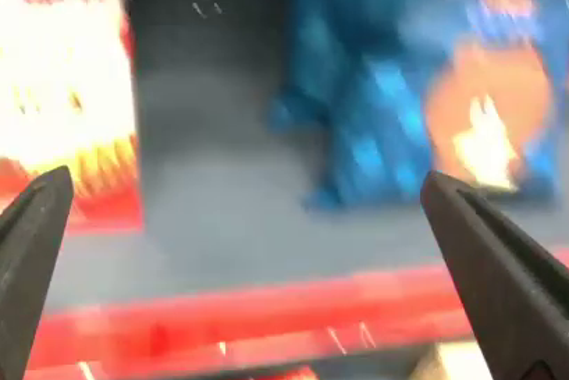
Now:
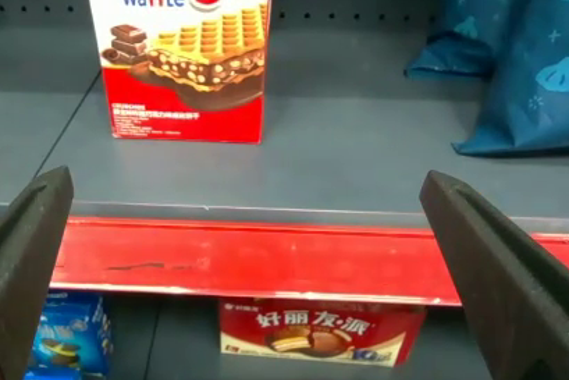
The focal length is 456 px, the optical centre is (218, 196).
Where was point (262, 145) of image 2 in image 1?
[145, 222]
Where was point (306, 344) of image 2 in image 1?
hidden
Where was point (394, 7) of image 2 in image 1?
[249, 47]
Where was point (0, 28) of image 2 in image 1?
out of view
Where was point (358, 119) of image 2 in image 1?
[225, 180]
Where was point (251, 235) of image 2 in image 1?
[145, 321]
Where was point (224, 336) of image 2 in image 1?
hidden
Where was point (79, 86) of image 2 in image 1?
out of view
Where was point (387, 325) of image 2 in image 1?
hidden
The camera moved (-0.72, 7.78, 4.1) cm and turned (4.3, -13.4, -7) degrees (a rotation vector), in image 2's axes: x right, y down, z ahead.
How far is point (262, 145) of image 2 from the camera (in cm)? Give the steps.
Same point in image 1: (145, 222)
Lens distortion: small
Corrected for the turn = (145, 222) rotated by (-4.3, 13.4, 7) degrees = (247, 254)
Disparity in y = 254 - 145 = 109 px
Pixels from centre = 254 - 196 = 58 px
Depth = (focal length * move down - pixels from centre * move ahead) / disparity = (456 * 7.78 - 58 * 4.1) / 109 = (3547.68 - 237.8) / 109 = 3309.88 / 109 = 30.4 cm
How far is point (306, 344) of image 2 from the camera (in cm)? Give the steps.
Same point in image 1: hidden, so can't triangulate
Estimated depth: about 62.5 cm
